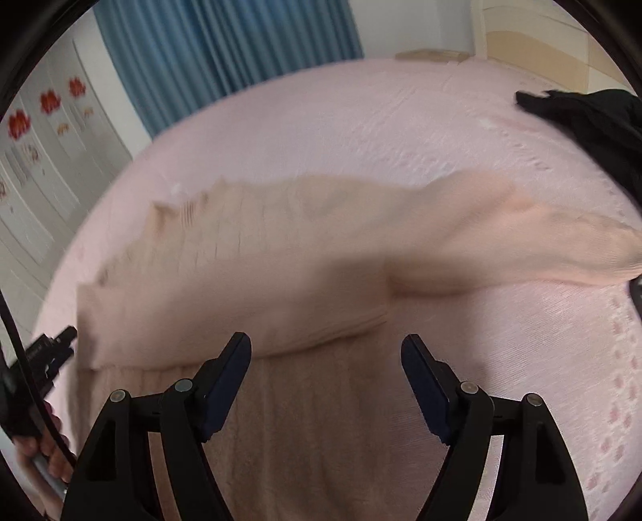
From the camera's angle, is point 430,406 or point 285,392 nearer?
point 430,406

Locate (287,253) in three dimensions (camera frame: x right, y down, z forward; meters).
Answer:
(-0.027, -0.014, 0.177)

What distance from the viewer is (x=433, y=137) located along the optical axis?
0.915ft

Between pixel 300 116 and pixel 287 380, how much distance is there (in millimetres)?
483

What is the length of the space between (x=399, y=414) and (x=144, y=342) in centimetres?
18.7

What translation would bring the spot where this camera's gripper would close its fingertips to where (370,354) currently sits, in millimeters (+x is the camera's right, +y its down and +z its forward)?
(24, 9, 3)

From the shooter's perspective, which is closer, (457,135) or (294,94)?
(457,135)

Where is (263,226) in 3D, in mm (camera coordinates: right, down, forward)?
(-54, -41, 211)

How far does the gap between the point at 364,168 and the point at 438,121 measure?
0.190 meters

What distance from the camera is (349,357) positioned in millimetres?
133

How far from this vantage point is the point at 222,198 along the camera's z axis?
0.261 meters

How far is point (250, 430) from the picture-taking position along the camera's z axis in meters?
0.115

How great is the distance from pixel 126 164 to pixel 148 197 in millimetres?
2108

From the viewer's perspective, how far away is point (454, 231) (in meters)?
0.159

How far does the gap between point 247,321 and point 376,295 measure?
0.081 m

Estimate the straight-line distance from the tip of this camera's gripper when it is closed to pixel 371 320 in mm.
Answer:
29

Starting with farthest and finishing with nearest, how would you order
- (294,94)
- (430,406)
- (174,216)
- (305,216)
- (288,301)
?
(294,94)
(174,216)
(305,216)
(288,301)
(430,406)

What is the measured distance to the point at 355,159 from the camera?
10.87 inches

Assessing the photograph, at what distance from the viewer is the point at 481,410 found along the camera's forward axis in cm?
5.7

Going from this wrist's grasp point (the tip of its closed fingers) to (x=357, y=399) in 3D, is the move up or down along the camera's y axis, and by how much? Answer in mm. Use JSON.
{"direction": "down", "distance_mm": 30}

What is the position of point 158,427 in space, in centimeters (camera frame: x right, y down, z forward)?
(-5.3, 4.9, 5.4)

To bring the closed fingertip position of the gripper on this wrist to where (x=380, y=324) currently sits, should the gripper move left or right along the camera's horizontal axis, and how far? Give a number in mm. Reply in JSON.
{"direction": "right", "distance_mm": 32}

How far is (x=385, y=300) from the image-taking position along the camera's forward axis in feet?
0.488

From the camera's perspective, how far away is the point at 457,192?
0.155 meters

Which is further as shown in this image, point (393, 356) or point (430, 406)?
point (393, 356)

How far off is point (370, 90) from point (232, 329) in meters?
0.599

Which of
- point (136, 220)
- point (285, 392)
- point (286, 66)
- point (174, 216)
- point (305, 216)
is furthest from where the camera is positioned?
point (286, 66)
